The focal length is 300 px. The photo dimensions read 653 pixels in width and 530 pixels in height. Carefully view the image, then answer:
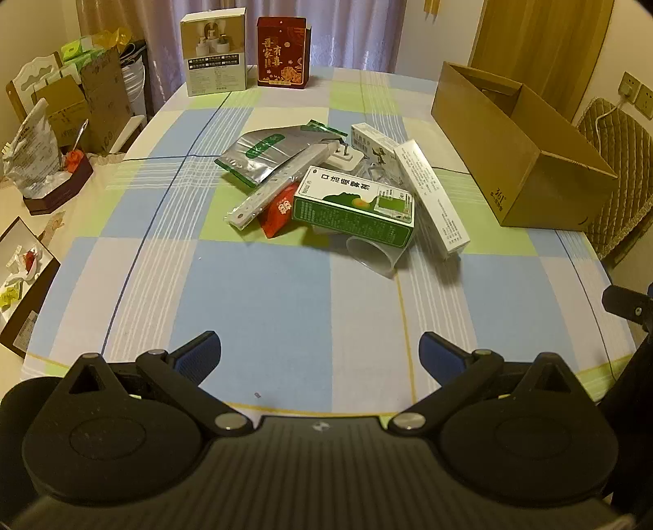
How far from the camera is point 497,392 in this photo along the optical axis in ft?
0.259

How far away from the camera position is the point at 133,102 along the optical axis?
1.195 m

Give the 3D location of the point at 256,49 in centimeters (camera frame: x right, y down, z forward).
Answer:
(-13.9, -45.6, 53.6)

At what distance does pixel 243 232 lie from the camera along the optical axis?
0.332 metres

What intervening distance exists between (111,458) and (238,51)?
0.664 meters

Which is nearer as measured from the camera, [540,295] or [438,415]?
[438,415]

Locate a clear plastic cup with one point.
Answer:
(374, 255)

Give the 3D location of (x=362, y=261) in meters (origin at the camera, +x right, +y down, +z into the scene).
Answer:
(0.044, 0.001, 0.315)

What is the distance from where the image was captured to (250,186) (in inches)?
13.75

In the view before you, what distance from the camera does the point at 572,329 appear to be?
273 millimetres

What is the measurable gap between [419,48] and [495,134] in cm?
97.5

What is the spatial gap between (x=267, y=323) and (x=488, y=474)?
9.50 inches

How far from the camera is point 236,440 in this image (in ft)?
0.177

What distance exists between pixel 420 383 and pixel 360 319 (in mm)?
81

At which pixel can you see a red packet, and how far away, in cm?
[280, 214], 32.3 cm

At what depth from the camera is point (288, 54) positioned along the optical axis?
1.714 ft

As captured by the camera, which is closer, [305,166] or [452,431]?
[452,431]

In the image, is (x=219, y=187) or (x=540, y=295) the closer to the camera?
(x=540, y=295)

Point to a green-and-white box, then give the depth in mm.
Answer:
(353, 206), 273 mm

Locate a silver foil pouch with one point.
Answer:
(265, 153)

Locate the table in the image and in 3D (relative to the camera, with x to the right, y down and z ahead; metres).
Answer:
[286,310], at (-0.032, 0.046, 0.277)

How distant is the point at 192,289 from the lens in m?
0.282

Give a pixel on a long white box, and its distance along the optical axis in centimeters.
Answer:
(433, 196), 27.1 centimeters
